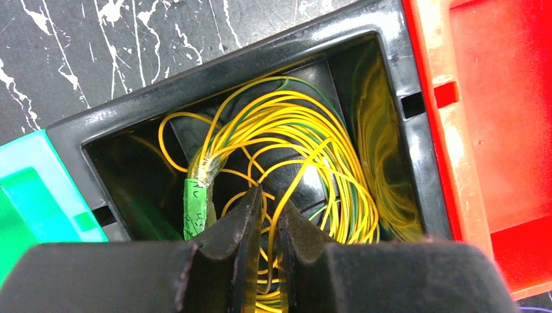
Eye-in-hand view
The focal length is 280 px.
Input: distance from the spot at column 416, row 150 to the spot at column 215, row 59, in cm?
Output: It's about 7.1 centimetres.
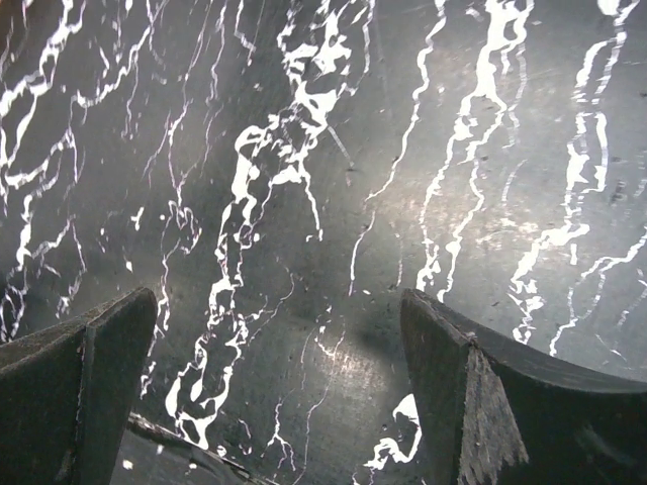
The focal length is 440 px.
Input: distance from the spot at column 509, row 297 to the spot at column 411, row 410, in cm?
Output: It's about 8.7 centimetres.
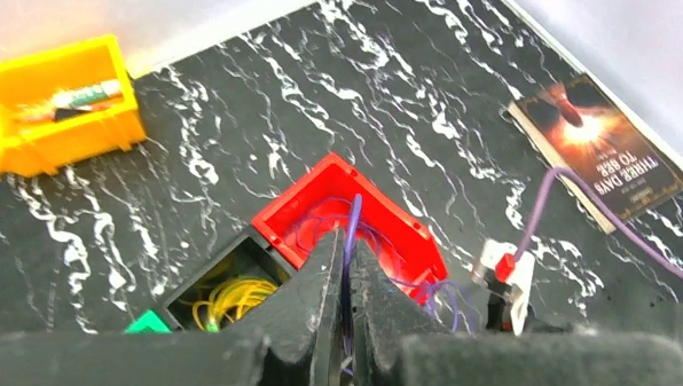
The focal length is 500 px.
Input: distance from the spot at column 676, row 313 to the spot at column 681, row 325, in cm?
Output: It's about 0.8 centimetres.
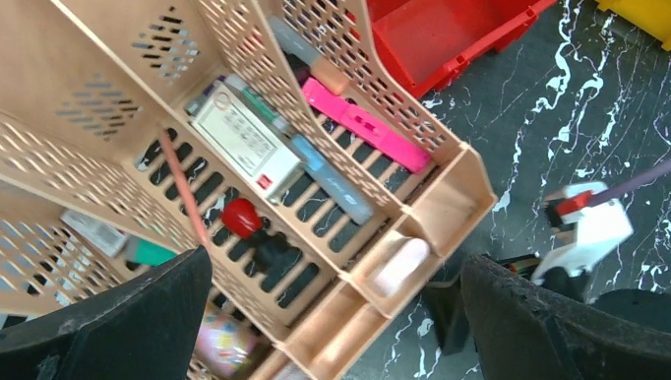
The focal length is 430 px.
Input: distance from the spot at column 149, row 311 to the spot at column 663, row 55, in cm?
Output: It's about 62.6 centimetres.
